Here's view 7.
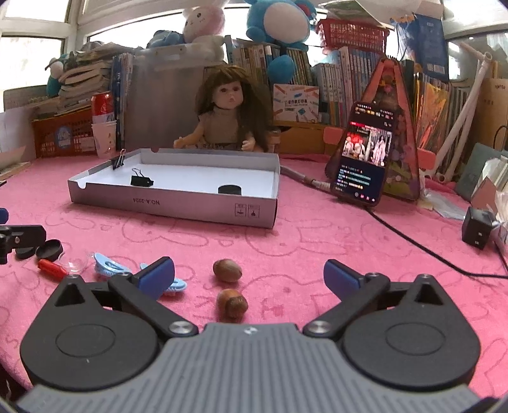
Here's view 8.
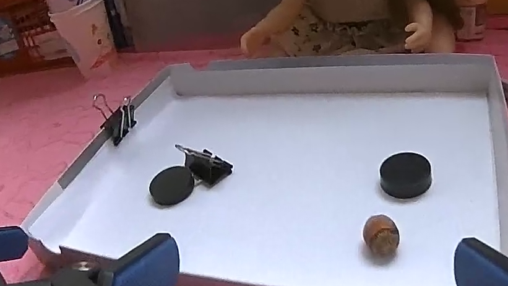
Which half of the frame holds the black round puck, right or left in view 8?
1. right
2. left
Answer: 1.
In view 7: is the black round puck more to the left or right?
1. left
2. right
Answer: 1.
